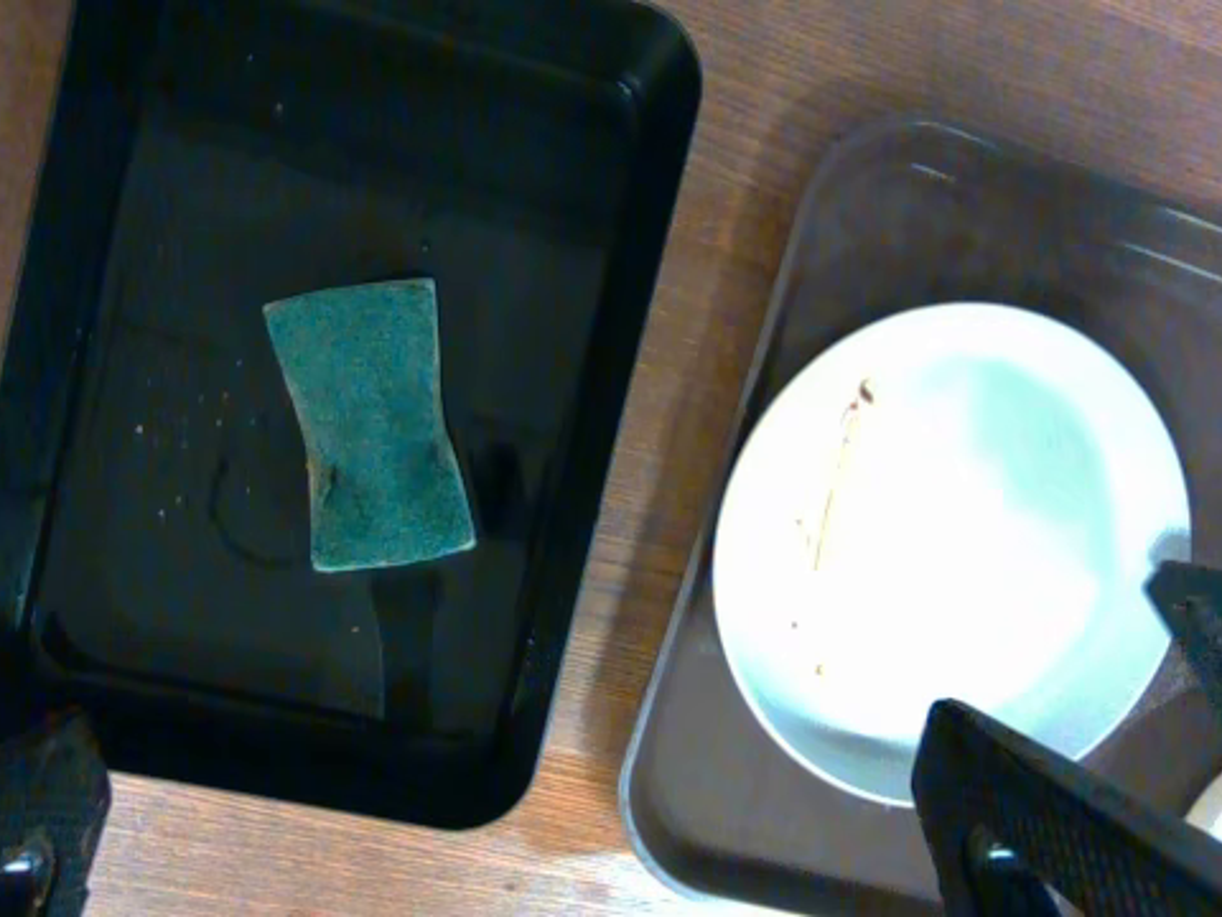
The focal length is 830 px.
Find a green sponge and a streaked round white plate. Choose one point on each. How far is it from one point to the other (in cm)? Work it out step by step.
Green sponge: pixel (352, 334), depth ~ 26.2 cm
Streaked round white plate: pixel (953, 518), depth ~ 32.1 cm
Gap across the image ~ 23.1 cm
Depth gap = 32.1 - 26.2 = 5.9 cm
Distance = sqrt(gap across the image**2 + depth gap**2) = sqrt(23.1**2 + 5.9**2) = 23.8 cm
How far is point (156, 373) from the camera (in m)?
0.286
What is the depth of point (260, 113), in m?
0.283
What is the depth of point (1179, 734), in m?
0.343
